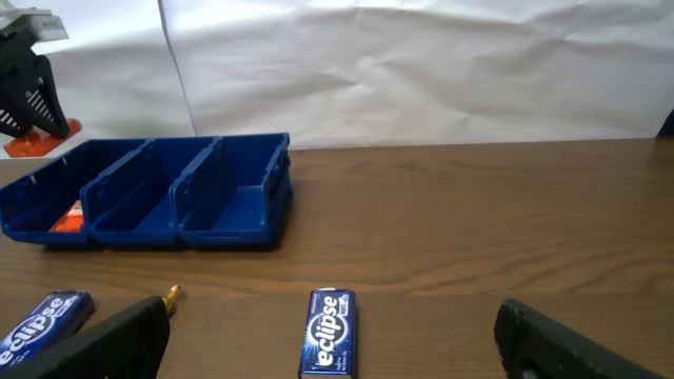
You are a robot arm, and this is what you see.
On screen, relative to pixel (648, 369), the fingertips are higher.
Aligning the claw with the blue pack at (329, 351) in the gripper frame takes 0.6 cm left and 14.3 cm down.
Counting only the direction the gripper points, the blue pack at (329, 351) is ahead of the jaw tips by 9.0 cm.
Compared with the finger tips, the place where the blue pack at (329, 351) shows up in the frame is lower.
